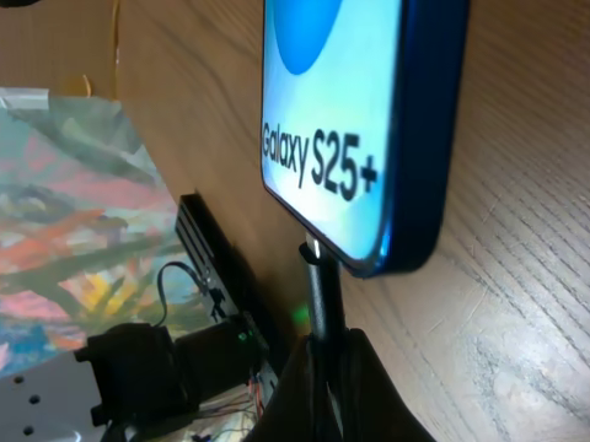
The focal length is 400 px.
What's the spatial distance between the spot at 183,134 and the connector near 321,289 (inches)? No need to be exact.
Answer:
18 inches
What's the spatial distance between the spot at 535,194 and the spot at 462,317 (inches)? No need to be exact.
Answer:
3 inches
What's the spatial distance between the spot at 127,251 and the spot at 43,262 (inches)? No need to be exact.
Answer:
7 inches
